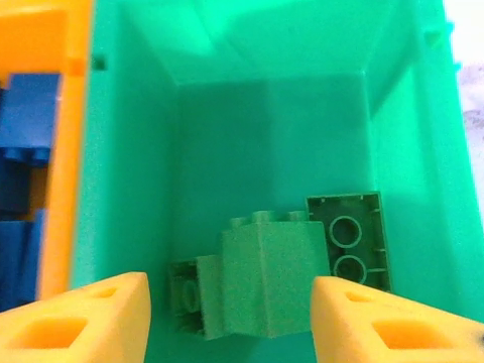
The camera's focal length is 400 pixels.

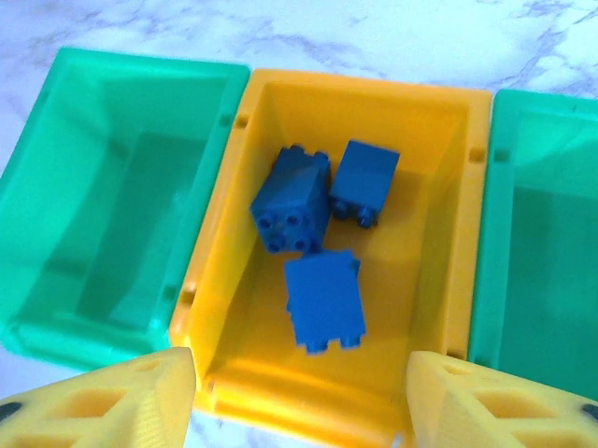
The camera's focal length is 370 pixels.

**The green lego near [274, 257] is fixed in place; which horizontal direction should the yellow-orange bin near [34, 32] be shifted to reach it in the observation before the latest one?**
right

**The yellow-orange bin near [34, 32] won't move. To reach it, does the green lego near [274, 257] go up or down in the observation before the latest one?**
up

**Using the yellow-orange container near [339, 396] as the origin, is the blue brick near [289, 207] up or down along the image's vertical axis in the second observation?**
up

